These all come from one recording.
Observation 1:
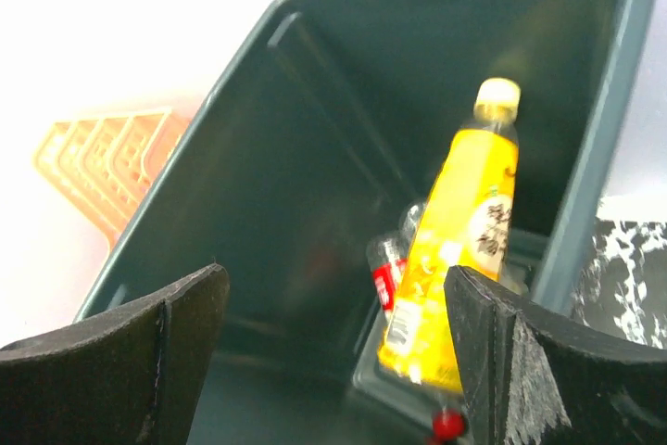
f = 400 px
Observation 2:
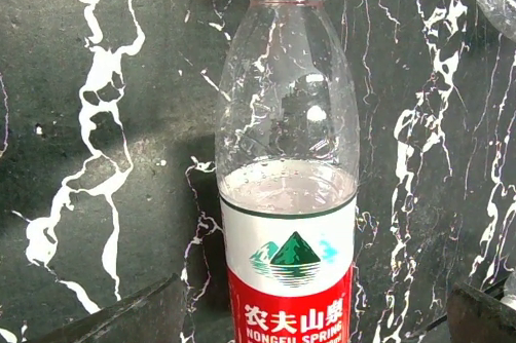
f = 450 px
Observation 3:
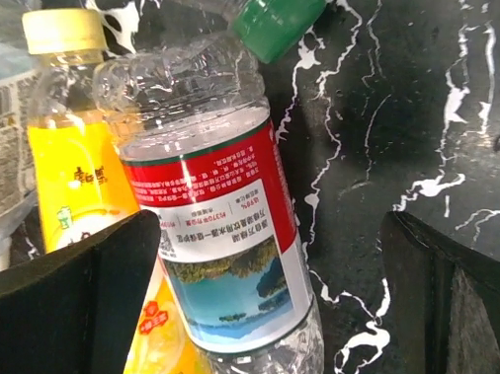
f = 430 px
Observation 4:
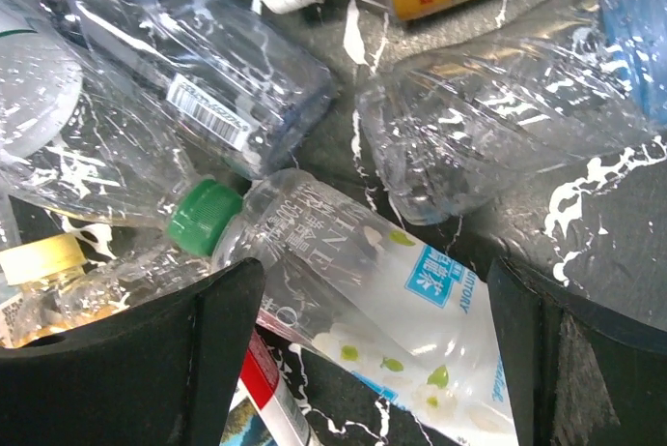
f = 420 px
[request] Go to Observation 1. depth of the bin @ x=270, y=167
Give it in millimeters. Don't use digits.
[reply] Three hundred sixty millimetres.
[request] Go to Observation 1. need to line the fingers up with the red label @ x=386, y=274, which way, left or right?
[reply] Right.
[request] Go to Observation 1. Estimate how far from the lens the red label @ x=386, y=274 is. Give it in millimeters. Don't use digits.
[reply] Four hundred sixty-five millimetres.
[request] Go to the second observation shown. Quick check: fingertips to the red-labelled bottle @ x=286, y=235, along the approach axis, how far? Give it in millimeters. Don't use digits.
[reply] Thirty-four millimetres.
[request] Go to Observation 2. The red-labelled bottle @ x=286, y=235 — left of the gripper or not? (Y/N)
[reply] Y.
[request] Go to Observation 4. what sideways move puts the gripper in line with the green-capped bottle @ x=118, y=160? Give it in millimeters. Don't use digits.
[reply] Left: one hundred two millimetres.
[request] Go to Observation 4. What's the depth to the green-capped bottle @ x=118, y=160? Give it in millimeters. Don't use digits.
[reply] One hundred sixty-four millimetres.
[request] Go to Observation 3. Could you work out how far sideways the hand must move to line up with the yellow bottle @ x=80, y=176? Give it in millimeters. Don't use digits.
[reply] Left: seventy-nine millimetres.
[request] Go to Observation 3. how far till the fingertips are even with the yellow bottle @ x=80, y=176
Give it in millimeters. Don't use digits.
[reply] Thirty-one millimetres.
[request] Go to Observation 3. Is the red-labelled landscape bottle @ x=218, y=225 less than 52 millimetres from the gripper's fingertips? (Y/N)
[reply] Y.
